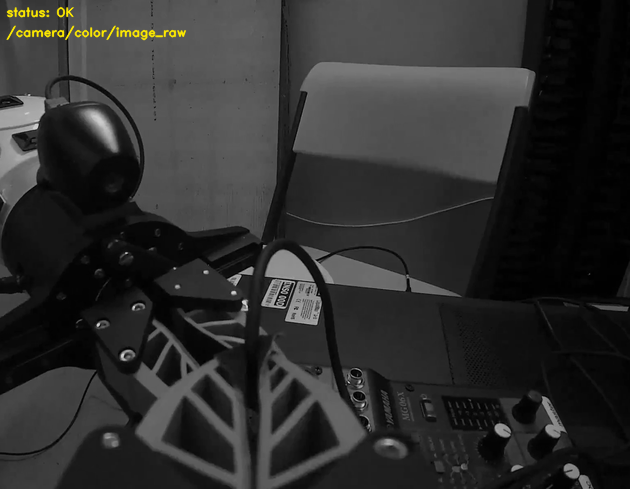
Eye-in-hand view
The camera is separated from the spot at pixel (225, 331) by 17.0cm.
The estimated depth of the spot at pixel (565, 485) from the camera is 18.9cm.
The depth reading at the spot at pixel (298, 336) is 35.0cm.
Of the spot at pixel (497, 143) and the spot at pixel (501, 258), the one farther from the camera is the spot at pixel (501, 258).
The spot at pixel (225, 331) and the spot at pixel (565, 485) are 18.8cm apart.
